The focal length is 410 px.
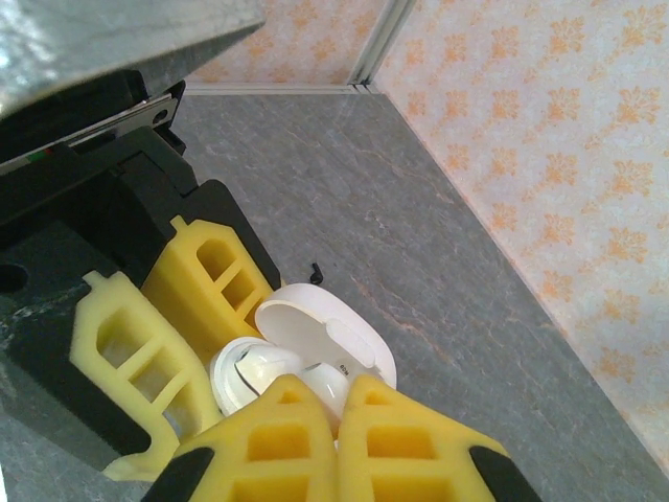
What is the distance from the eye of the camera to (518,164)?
0.68 metres

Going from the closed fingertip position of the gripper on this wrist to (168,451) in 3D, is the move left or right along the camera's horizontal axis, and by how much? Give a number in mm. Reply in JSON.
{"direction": "left", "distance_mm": 38}

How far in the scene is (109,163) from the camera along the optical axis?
9.6 cm

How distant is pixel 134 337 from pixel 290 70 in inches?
31.20

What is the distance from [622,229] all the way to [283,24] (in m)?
0.63

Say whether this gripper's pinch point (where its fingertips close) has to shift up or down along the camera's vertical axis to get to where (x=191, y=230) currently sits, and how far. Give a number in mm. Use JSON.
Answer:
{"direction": "up", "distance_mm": 40}

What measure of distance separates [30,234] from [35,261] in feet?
0.04

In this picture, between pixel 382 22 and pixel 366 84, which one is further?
pixel 366 84

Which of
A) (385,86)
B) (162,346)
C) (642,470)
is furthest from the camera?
(385,86)

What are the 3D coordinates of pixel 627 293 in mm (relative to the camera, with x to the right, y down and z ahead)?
(420, 67, 588)

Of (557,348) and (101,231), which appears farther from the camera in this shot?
(557,348)

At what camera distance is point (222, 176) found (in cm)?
55.8

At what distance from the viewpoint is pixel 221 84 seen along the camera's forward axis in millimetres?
739

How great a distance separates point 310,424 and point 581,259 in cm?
67.7

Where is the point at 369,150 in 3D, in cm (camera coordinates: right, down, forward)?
(5.5, -17.3, 72.5)

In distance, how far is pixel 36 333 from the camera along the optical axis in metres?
0.08

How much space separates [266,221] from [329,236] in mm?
92

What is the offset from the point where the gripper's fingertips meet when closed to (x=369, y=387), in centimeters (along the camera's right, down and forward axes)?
(0.6, -0.6, -0.8)

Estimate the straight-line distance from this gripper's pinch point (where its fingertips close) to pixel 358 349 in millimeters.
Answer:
17

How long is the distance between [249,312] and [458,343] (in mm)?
499

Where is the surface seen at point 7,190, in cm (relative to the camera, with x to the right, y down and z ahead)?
(-6.7, -1.1, 8.1)

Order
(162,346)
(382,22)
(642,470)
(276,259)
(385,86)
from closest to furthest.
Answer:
(162,346)
(276,259)
(642,470)
(382,22)
(385,86)

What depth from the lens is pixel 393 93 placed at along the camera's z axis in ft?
2.79

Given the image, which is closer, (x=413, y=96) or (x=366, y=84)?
(x=413, y=96)

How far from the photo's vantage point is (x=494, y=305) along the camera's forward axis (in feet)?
2.08

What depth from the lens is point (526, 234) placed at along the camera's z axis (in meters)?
0.69

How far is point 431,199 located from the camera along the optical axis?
0.72 meters
